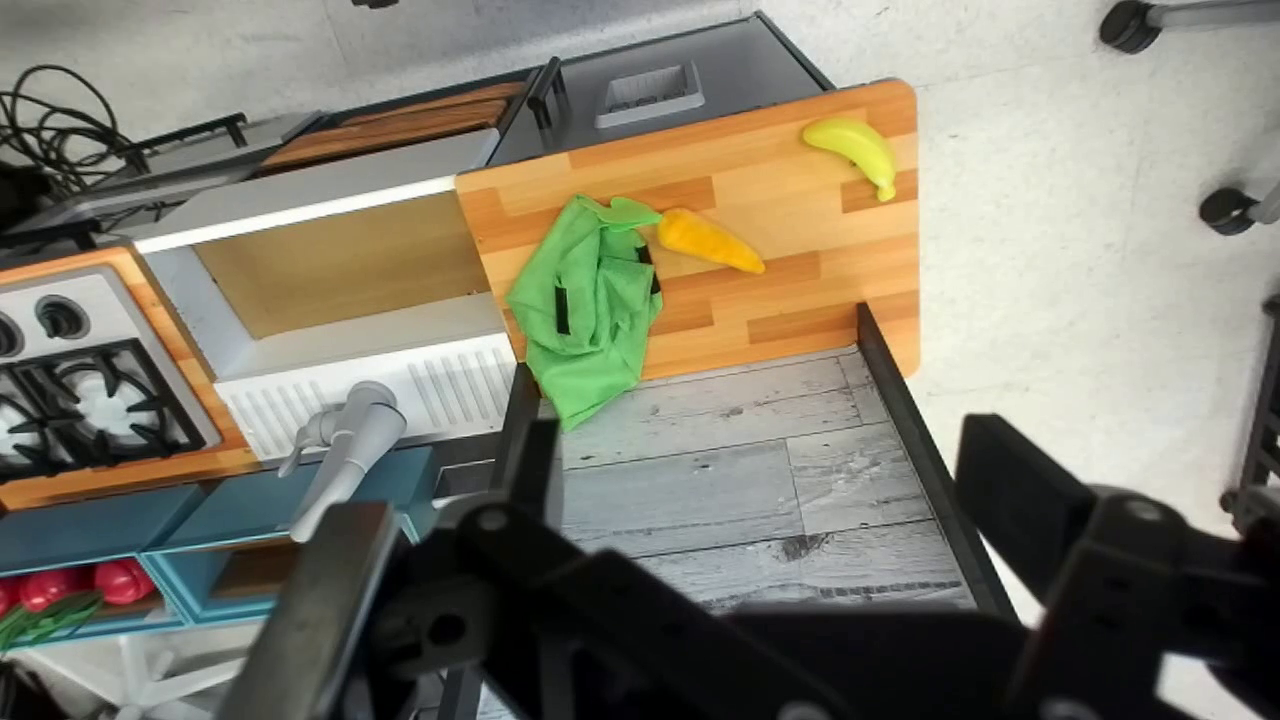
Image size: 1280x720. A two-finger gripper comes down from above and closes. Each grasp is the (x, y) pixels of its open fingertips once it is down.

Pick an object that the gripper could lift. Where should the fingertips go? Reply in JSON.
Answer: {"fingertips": [[840, 171], [885, 119]]}

